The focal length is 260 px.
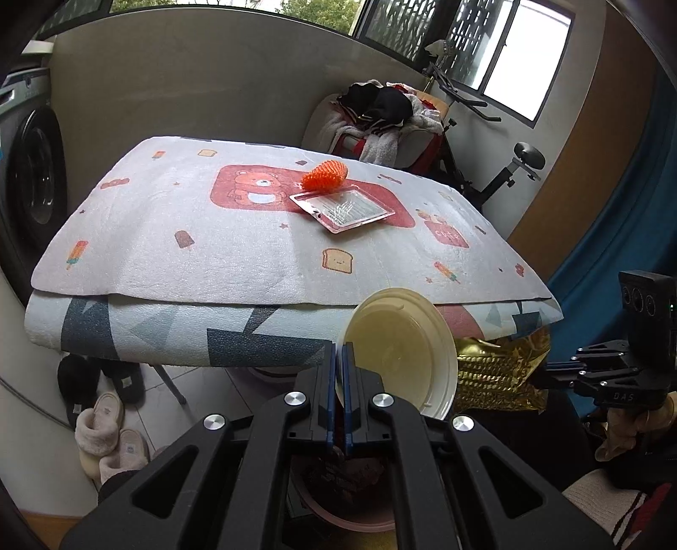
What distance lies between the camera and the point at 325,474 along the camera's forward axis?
1.208 ft

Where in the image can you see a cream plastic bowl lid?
(400, 349)

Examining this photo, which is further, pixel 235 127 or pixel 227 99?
pixel 235 127

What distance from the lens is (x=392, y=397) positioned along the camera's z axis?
0.080 metres

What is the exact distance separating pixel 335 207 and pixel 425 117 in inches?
40.68

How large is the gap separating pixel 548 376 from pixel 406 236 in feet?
1.085

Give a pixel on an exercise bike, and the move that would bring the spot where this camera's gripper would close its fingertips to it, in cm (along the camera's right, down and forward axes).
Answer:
(507, 172), offset (96.3, -65.0, 101.4)

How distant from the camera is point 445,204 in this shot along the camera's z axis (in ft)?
2.102

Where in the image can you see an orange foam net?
(324, 178)

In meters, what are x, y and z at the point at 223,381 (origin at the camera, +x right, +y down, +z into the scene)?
(-0.315, 0.279, 0.639)

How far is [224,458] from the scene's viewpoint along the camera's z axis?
0.057 m

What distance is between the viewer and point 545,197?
0.810 m

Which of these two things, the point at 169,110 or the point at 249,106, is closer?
the point at 169,110

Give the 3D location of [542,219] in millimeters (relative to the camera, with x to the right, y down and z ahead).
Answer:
(900, -269, 851)

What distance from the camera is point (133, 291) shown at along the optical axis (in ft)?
0.690

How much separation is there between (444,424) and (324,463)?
0.436m

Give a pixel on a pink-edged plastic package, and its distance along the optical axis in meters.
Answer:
(347, 207), 0.424 meters

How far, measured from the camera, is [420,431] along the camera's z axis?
0.064 metres

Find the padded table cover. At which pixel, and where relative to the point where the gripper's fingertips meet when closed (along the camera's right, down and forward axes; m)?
(212,237), offset (-0.157, -0.090, 0.170)

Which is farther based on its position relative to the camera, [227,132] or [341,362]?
[227,132]

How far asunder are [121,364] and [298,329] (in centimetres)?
64.9

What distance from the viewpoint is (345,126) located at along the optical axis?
1.135 meters
